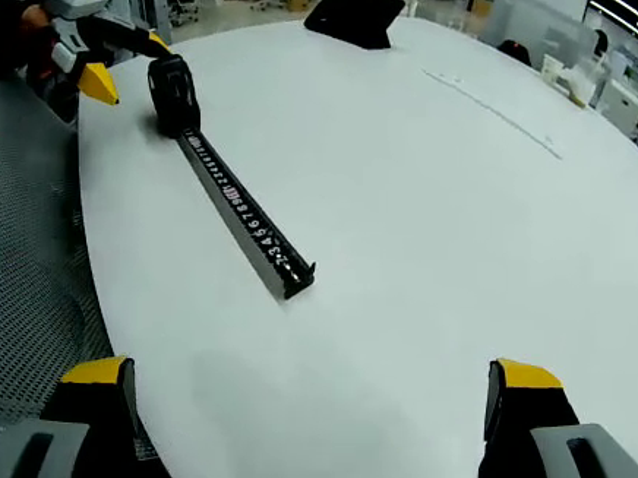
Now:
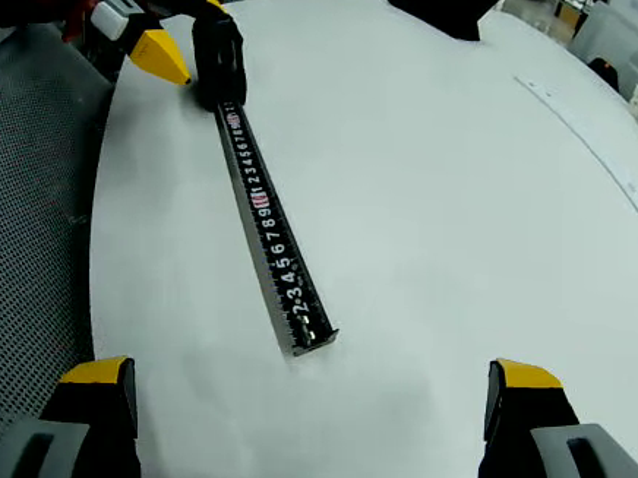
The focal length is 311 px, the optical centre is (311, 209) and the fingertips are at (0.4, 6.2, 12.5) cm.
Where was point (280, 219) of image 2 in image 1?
[262, 219]
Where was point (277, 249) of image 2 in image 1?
[266, 241]
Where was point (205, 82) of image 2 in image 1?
[162, 114]
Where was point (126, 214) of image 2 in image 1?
[116, 225]
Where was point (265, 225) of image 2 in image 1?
[251, 226]
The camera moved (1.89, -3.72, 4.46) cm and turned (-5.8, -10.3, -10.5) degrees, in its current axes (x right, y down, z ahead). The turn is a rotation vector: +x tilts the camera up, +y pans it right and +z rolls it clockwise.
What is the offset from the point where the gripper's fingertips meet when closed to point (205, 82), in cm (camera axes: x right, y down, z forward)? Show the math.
Match in image 1: (162, 114)
Lens distortion: too large to triangulate
Depth ~ 27.2 cm
Right of the camera ~ -10.3 cm
Down from the camera ~ -12.3 cm
Offset = (right, down, depth) - fingertips = (-10.3, -12.3, 27.2) - (0.4, 6.2, 12.5) = (-10.7, -18.5, 14.7) cm
Between the fingers? no
